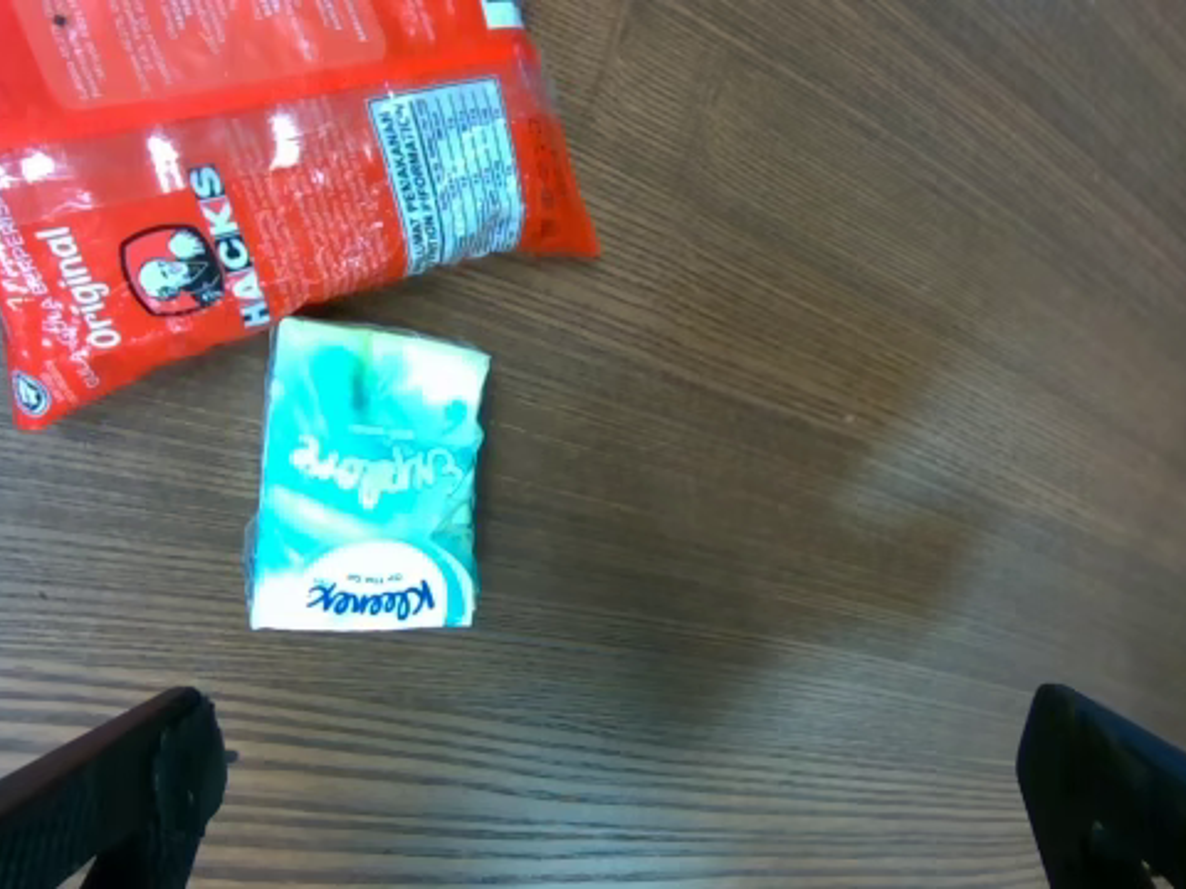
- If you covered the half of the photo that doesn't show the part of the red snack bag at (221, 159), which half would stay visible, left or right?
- Left
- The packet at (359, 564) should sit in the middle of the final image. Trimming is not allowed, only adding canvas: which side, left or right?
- Left
